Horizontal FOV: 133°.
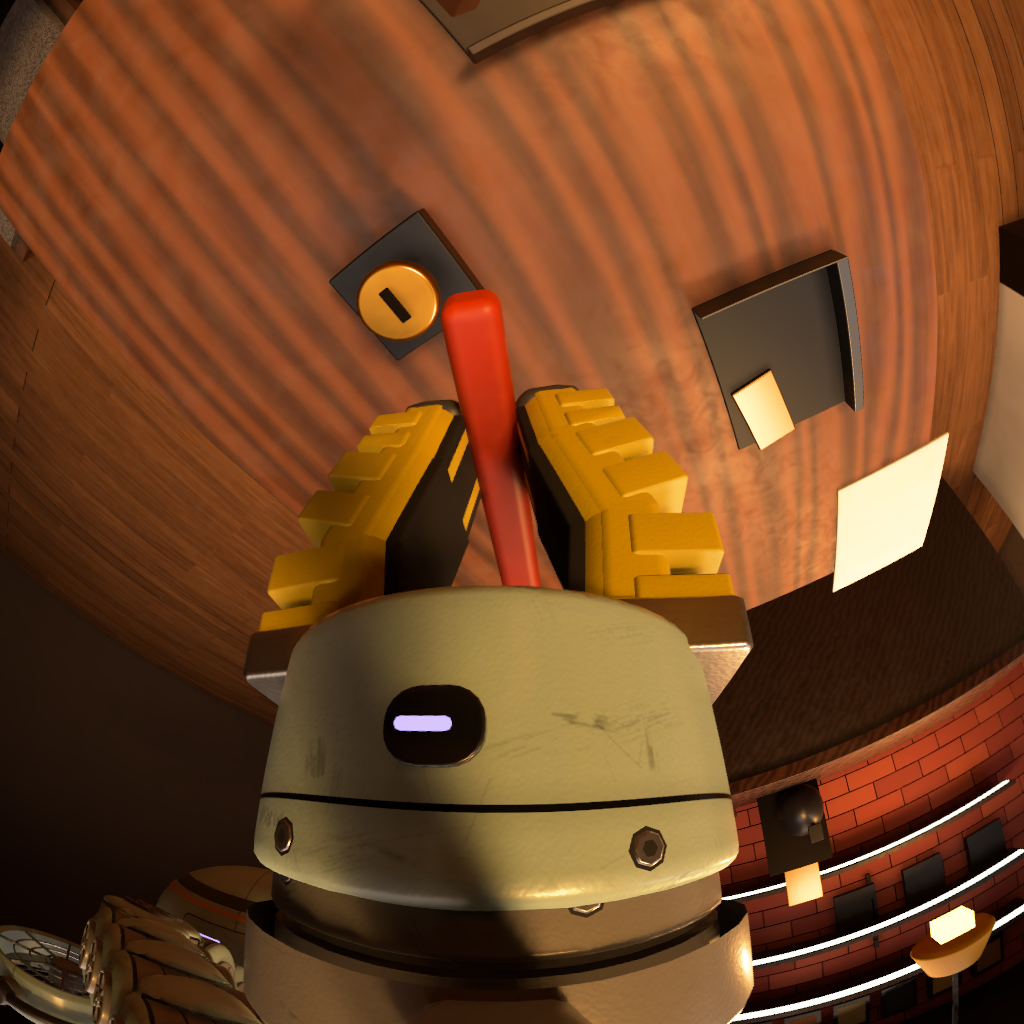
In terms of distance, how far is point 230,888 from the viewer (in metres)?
0.326

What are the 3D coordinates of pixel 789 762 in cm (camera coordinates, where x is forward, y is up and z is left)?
(115.7, -87.8, -97.3)

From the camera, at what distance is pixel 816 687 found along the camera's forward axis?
4.137 ft

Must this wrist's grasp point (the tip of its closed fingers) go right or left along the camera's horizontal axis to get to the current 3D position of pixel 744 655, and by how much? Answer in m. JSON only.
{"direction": "right", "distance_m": 0.037}

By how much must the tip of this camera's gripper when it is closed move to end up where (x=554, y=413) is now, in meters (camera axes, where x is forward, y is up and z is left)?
(-0.017, 0.010, -0.014)

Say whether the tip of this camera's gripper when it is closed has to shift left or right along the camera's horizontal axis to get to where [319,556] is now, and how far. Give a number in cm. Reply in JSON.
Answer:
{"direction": "left", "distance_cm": 3.2}

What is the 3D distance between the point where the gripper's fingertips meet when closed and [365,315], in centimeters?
22.6

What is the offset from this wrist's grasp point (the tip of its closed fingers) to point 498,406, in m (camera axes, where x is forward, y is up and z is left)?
(-0.012, 0.013, -0.001)

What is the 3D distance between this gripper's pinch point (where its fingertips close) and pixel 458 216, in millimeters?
269

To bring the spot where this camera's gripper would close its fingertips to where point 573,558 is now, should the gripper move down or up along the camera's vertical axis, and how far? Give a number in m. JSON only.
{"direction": "down", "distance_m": 0.021}

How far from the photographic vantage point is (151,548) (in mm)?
1652

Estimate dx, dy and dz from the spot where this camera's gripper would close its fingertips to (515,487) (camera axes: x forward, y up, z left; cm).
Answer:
(0.7, -0.6, -0.5)

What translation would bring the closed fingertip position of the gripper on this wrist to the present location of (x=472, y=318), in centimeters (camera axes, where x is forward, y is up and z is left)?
(-2.8, 2.9, 0.5)

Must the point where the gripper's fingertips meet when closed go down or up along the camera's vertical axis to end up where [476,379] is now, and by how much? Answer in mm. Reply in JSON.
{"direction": "up", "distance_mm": 18}

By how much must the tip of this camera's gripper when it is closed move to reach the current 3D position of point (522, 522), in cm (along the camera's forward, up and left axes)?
(1.7, -1.6, -0.7)

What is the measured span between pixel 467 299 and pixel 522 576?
95mm

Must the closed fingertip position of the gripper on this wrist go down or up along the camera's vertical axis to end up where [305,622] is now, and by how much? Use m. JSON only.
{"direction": "down", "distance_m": 0.031}

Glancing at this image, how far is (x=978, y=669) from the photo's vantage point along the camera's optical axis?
2.819 feet
